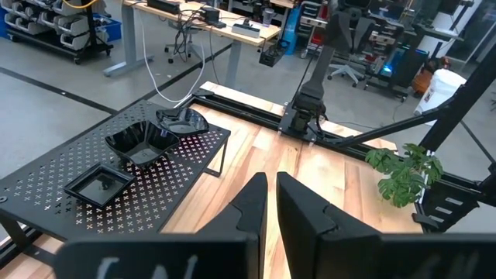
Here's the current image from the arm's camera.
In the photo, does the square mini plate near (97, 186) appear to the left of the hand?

yes

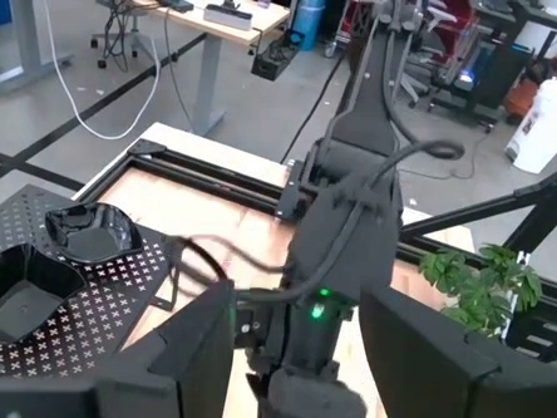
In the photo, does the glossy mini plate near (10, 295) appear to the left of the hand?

yes

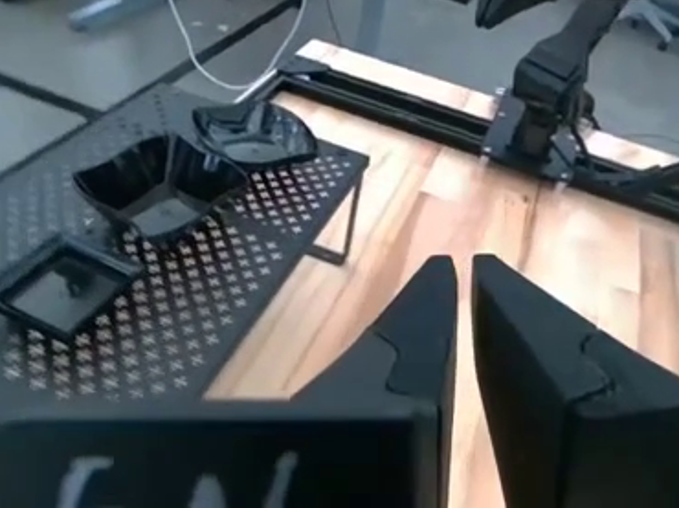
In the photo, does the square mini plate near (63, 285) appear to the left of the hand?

yes

